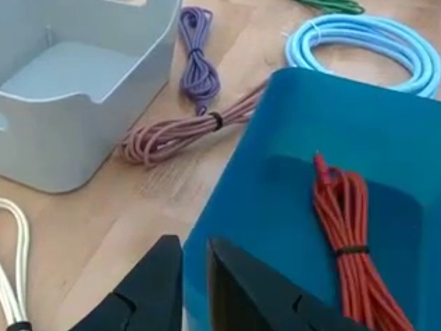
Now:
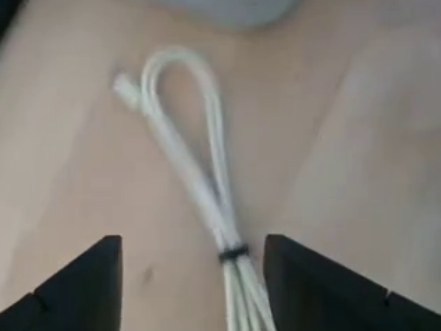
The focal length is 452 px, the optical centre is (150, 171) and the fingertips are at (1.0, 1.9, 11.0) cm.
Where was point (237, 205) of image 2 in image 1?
[28, 298]
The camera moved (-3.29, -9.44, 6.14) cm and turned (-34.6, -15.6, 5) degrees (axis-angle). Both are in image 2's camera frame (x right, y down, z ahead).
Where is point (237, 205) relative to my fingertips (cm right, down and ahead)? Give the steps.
In image 1: (28, 298)
Lens distortion: small
With the camera's turn undone = (28, 298) rotated by (34.6, 15.6, -5) degrees = (156, 20)
Parallax in y = 20 - 205 = -185 px
Pixels from centre = 20 - 171 = -151 px
Depth = (focal length × move down - pixels from centre × move ahead) / parallax = (452 × (-9.44) - (-151) × 6.14) / (-185) = (-4266.88 - (-927.14)) / (-185) = -3339.74 / (-185) = 18.1 cm
Right of the camera = (x - centre x) × depth / focal length = (237 - 150) × 18.1 / 452 = 3.5 cm
Down from the camera = (y - centre y) × depth / focal length = (205 - 171) × 18.1 / 452 = 1.4 cm
From the fingertips = (right, down, depth) - fingertips = (3.5, 1.4, 18.1) - (1.0, 1.9, 11.0) = (2.5, -0.5, 7.1) cm
Between the fingers? no
